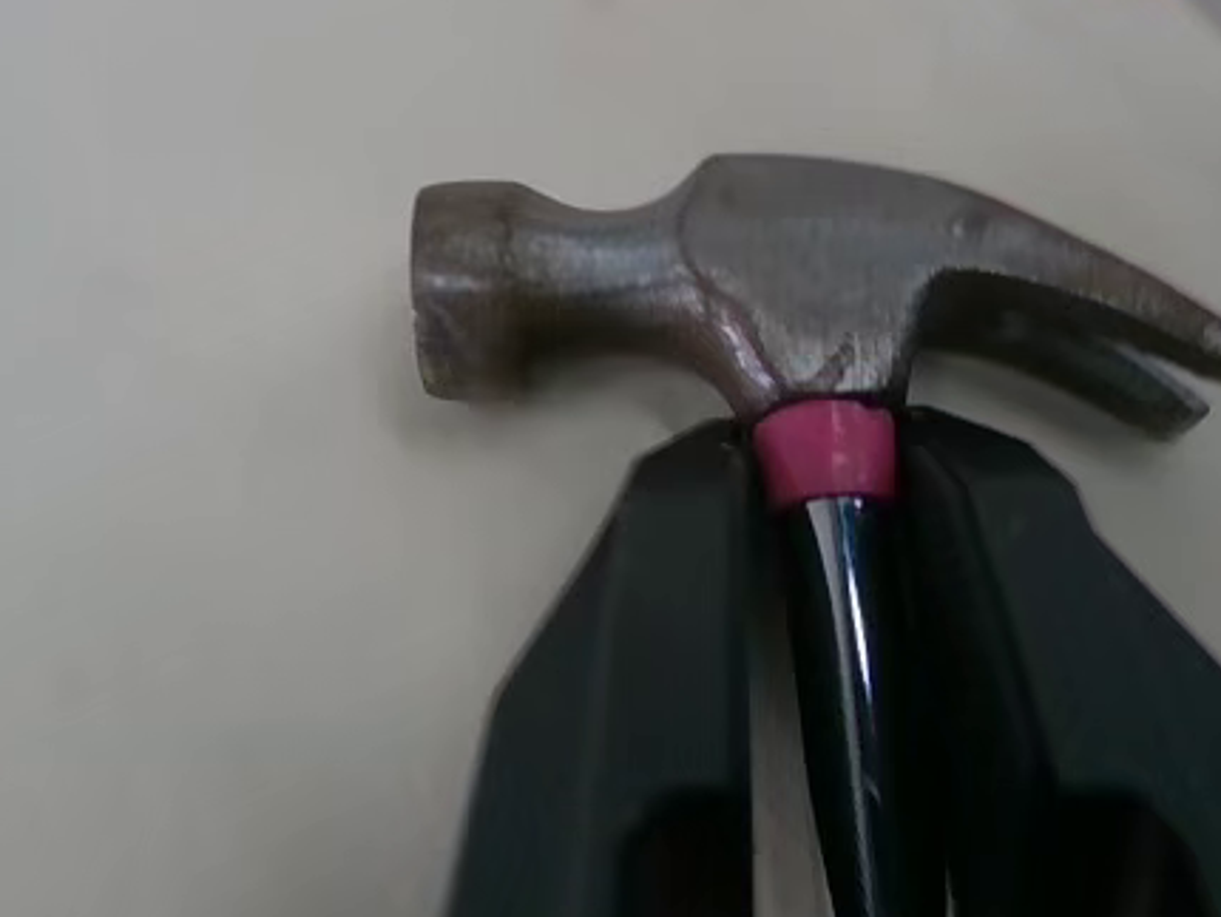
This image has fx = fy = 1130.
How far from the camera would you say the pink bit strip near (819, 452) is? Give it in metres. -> About 0.091 m
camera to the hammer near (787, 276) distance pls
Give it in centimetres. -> About 9.7 cm
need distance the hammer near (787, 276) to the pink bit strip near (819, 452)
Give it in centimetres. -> About 1.6 cm
